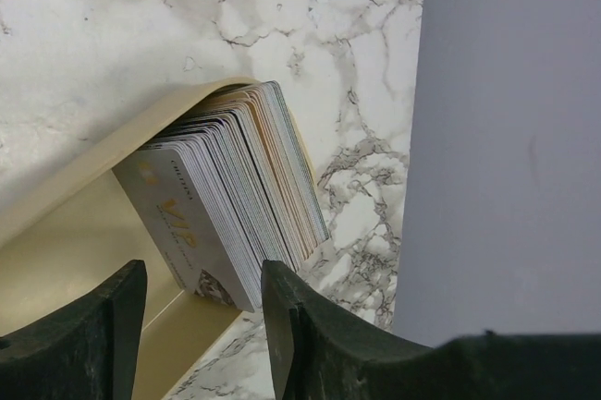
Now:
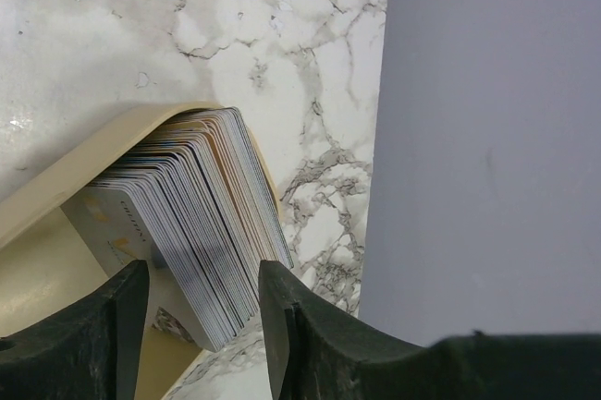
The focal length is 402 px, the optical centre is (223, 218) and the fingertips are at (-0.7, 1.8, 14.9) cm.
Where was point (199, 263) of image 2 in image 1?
[242, 227]
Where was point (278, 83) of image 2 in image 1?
[315, 72]
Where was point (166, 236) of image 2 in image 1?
[212, 197]
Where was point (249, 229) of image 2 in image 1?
[287, 200]
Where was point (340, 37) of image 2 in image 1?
[376, 29]
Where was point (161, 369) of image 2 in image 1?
[196, 334]
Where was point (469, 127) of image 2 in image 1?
[508, 116]
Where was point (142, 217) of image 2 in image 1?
[190, 176]
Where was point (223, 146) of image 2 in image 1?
[263, 115]
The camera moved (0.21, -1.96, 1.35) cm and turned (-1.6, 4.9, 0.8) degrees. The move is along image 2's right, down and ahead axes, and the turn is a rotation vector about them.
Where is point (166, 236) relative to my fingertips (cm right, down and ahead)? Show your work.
Match in image 1: (212, 197)
Lens distortion: small
With the camera's turn undone = (212, 197) rotated by (1.6, -4.9, -0.8) degrees = (177, 186)
Disparity in y = 186 − 236 = -50 px
Pixels from centre = 186 − 218 = -32 px
Depth = (focal length × move down − pixels from centre × move ahead) / disparity = (402 × (-1.96) − (-32) × 1.35) / (-50) = (-787.92 − (-43.2)) / (-50) = -744.72 / (-50) = 14.9 cm
Right of the camera = (x − centre x) × depth / focal length = (166 − 223) × 14.9 / 402 = -2.1 cm
Down from the camera = (y − centre y) × depth / focal length = (236 − 218) × 14.9 / 402 = 0.7 cm
From the fingertips = (right, down, depth) − fingertips = (-2.1, 0.7, 14.9) − (-0.7, 1.8, 14.9) = (-1.4, -1.1, 0.0) cm
Between the fingers? maybe
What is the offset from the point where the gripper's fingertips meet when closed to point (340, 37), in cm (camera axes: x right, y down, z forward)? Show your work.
Match in image 1: (376, 29)
Lens distortion: small
With the camera's turn undone = (376, 29) rotated by (1.6, -4.9, -0.8) degrees = (337, 19)
Disparity in y = 19 − 37 = -18 px
Pixels from centre = 19 − 218 = -199 px
Depth = (focal length × move down − pixels from centre × move ahead) / disparity = (402 × (-1.96) − (-199) × 1.35) / (-18) = (-787.92 − (-268.65)) / (-18) = -519.27 / (-18) = 28.8 cm
Right of the camera ≈ 8.5 cm
Down from the camera ≈ -13.1 cm
From the fingertips = (right, down, depth) − fingertips = (8.5, -13.1, 28.8) − (-0.7, 1.8, 14.9) = (9.2, -14.9, 13.9) cm
Between the fingers? no
